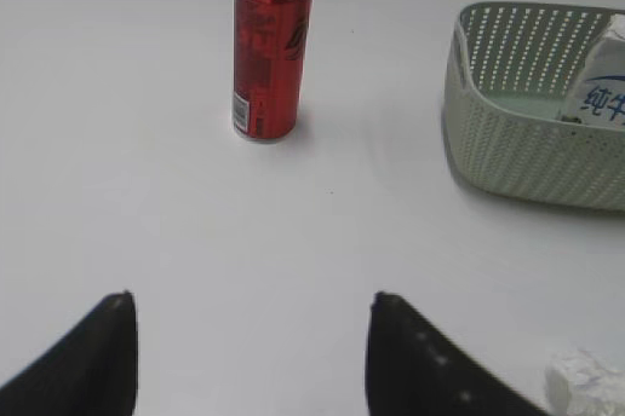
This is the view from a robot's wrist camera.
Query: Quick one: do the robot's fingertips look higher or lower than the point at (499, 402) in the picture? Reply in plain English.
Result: The robot's fingertips are higher in the picture.
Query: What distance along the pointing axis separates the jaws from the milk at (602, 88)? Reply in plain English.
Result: The fingertips would draw level with the milk at (602, 88) after a forward move of 35.4 cm.
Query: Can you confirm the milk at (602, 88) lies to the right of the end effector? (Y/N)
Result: Y
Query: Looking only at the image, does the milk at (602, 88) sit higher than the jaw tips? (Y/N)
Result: Y.
